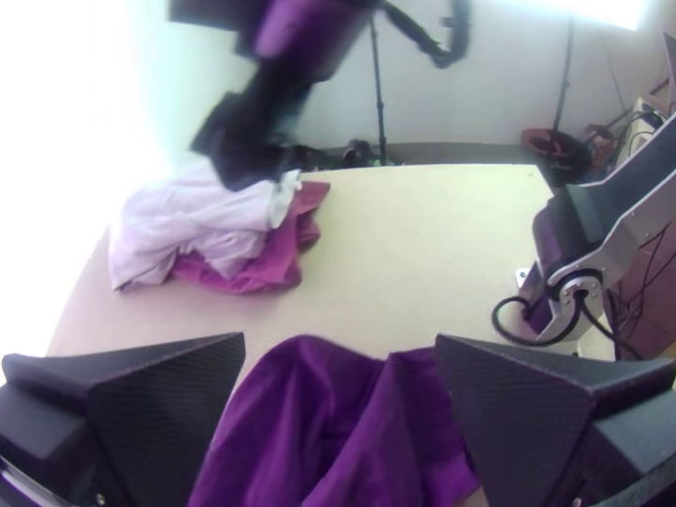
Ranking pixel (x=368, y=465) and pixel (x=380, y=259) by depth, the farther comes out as pixel (x=380, y=259).
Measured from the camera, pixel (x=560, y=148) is 1.5 m away.
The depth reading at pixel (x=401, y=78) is 1.5 m.
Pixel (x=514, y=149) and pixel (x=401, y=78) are 0.8 m apart.
